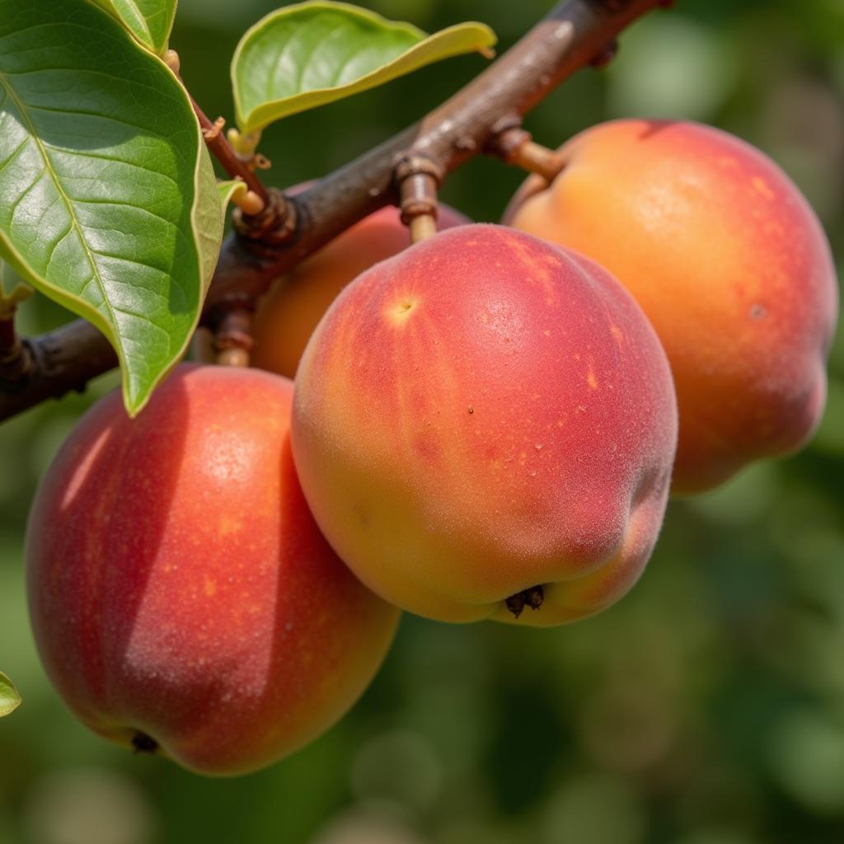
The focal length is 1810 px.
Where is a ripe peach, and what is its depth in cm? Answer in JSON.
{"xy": [196, 579], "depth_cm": 31.0}
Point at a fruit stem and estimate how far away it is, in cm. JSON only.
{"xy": [419, 194], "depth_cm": 33.9}
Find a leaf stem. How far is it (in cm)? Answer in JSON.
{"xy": [229, 156], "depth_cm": 32.1}
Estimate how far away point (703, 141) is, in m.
0.359
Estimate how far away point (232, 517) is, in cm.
31.4
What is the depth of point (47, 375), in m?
0.345
